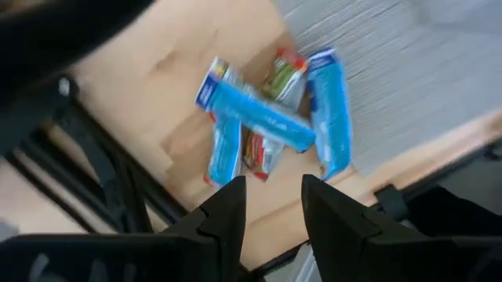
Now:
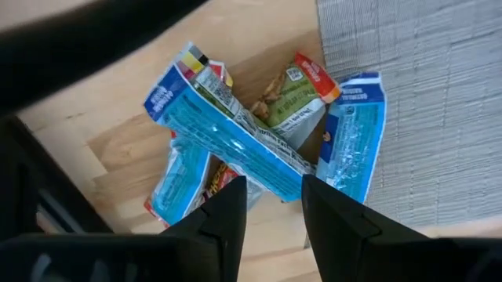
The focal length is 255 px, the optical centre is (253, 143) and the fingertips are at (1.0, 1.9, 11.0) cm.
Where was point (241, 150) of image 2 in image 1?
[260, 117]
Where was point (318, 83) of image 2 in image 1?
[294, 63]
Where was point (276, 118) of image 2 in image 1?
[276, 91]
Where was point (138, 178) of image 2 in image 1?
[196, 161]
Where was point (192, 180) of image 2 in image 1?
[233, 148]
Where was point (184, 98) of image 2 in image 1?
[220, 89]
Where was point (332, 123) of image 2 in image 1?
[311, 84]
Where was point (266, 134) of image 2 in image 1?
[272, 105]
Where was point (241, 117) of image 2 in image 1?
[254, 96]
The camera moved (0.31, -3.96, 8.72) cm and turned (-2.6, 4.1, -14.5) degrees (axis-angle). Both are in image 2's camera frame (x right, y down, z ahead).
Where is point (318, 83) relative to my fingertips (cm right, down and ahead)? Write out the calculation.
Match in image 1: (294, 63)
Lens distortion: small, but the parallax is too slight for a reliable depth
Depth by eye ≈ 13.8 cm
Right of the camera = (x - centre x) * depth / focal length = (318 - 253) * 13.8 / 255 = 3.5 cm
Down from the camera = (y - centre y) * depth / focal length = (83 - 143) * 13.8 / 255 = -3.2 cm
Offset = (right, down, depth) - fingertips = (3.5, -3.2, 13.8) - (1.0, 1.9, 11.0) = (2.5, -5.1, 2.8) cm
Between the fingers? no
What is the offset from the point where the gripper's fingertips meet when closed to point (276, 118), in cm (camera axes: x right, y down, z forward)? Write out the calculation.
Match in image 1: (276, 91)
Lens distortion: small
With the camera's turn undone = (276, 91) rotated by (2.6, -4.1, 14.5) degrees = (272, 84)
Shift in y = 84 - 118 = -34 px
Pixels from centre = 84 - 143 = -59 px
Depth = (focal length * move down - pixels from centre * move ahead) / shift = (255 * (-3.96) - (-59) * 8.72) / (-34) = (-1009.8 - (-514.48)) / (-34) = -495.32 / (-34) = 14.6 cm
Right of the camera = (x - centre x) * depth / focal length = (276 - 253) * 14.6 / 255 = 1.3 cm
Down from the camera = (y - centre y) * depth / focal length = (118 - 143) * 14.6 / 255 = -1.4 cm
Offset = (right, down, depth) - fingertips = (1.3, -1.4, 14.6) - (1.0, 1.9, 11.0) = (0.3, -3.3, 3.6) cm
Between the fingers? no
